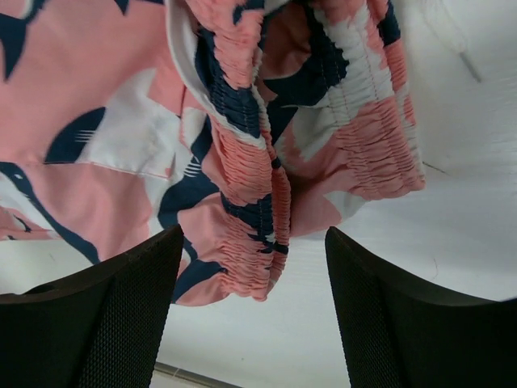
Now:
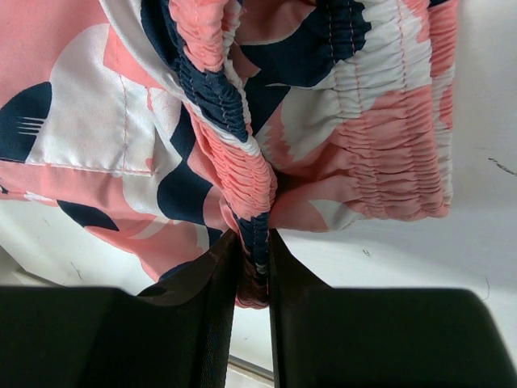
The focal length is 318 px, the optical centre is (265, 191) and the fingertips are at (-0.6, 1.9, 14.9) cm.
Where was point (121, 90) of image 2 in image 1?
[155, 116]
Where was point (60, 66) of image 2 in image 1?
[115, 96]
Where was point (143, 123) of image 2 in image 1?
[167, 141]
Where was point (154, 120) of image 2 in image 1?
[177, 141]
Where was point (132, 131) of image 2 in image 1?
[158, 146]
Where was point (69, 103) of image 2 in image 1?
[116, 121]
